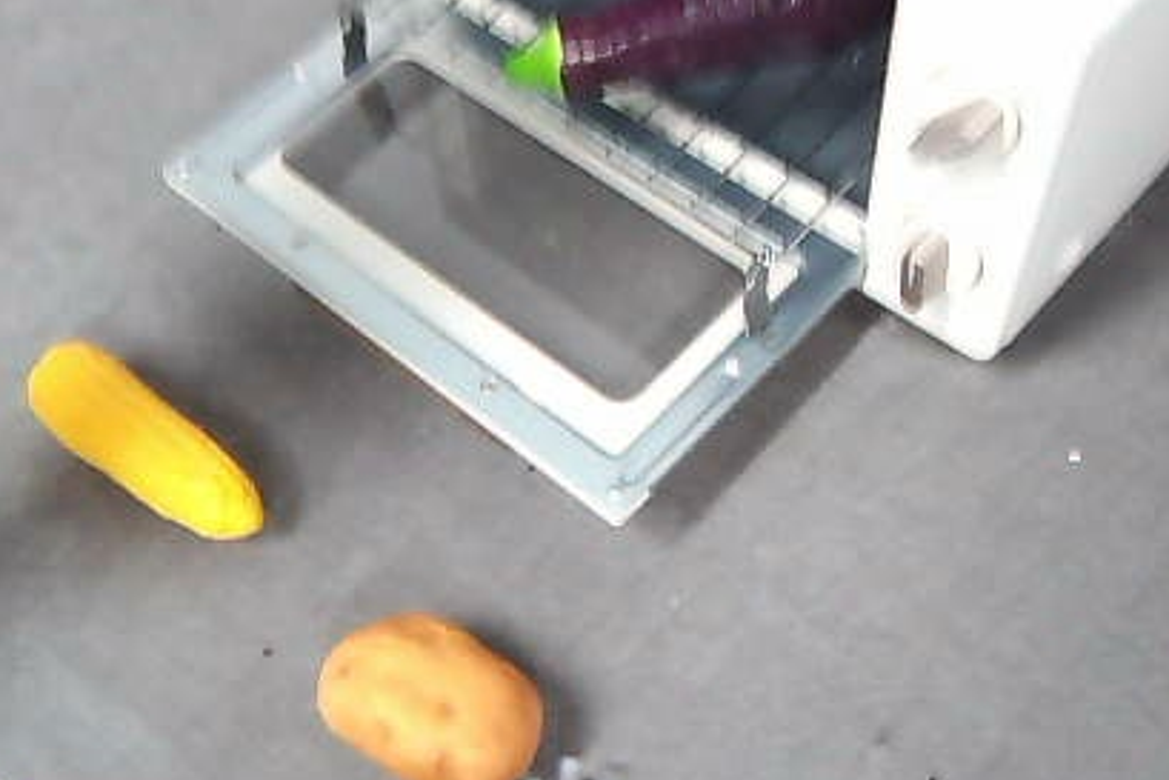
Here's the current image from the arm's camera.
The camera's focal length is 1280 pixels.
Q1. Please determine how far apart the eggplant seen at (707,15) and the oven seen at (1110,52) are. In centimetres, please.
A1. approx. 17.6 cm

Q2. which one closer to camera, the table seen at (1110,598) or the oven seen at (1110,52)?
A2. the oven

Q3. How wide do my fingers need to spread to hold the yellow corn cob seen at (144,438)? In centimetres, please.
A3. approx. 4.2 cm

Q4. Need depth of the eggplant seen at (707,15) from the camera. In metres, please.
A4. approx. 0.525 m

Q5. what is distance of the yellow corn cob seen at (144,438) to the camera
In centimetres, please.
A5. approx. 56.0 cm

